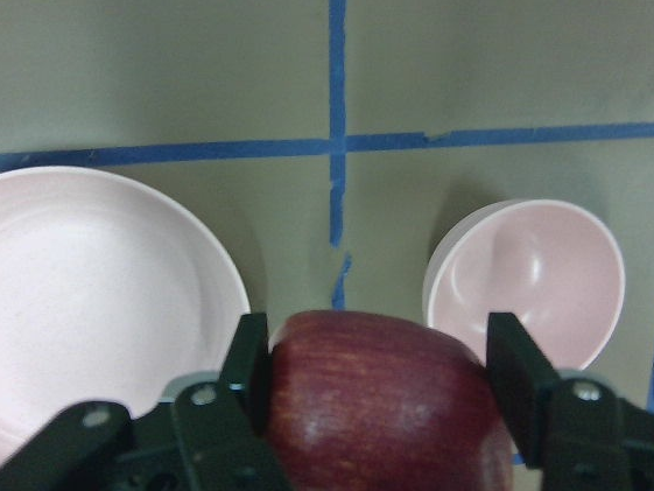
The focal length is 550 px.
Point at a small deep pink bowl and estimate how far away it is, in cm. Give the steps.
Location: (542, 260)
Edges: (425, 273), (624, 289)
Apparent size = √((624 − 425)² + (289 − 273)²) = 200 px
Actual size ≈ 11.8 cm
Depth = focal length × actual size ÷ apparent size = 550 × 11.8 ÷ 200 = 32.5 cm
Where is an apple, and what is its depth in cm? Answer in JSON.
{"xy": [384, 406], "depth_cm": 12.5}
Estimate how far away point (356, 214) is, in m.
0.337
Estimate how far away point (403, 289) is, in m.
0.356
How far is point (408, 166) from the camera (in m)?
0.336
